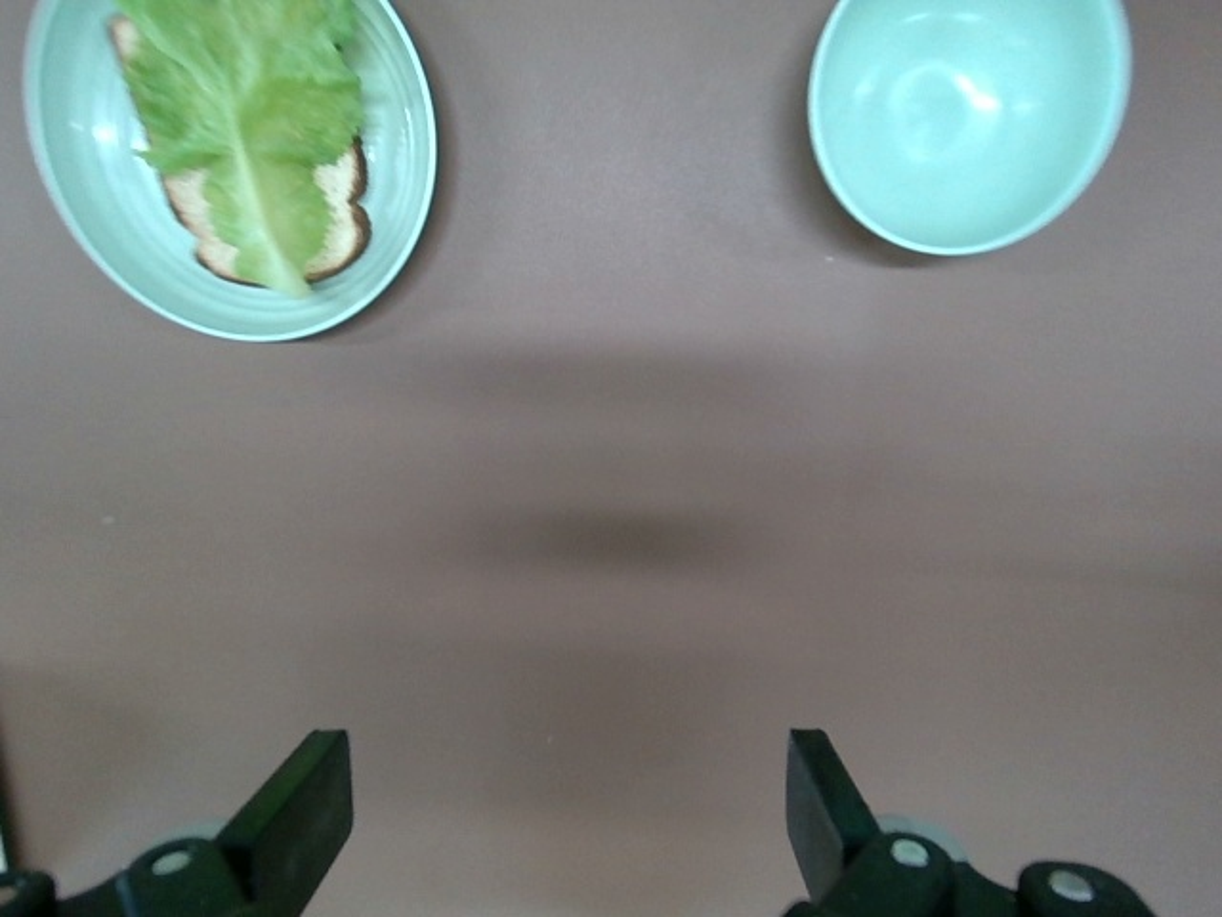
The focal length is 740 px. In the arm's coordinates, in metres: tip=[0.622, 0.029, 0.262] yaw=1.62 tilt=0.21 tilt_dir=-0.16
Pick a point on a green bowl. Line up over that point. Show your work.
Green bowl: pixel (969, 115)
Spot straight below the gripper: (618, 440)
Error right in the picture ≈ 0.174 m
Error up in the picture ≈ 0.164 m
Picture right, in the arm's axes = (cos(yaw), sin(yaw)) = (cos(1.62), sin(1.62)) = (-0.049, 0.999)
Picture up, in the arm's axes = (-sin(yaw), cos(yaw)) = (-0.999, -0.049)
Move = error right × picture right + error up × picture up = 0.174 × (-0.049, 0.999) + 0.164 × (-0.999, -0.049) = (-0.172, 0.166) m
New position = tip + move = (0.622, 0.029) + (-0.172, 0.166) = (0.450, 0.195) m
Distance to move = √((-0.172)² + 0.166²) = 0.239 m
Lined up to begin with (within 0.02 m)? 0.239 ≥ 0.02, so no
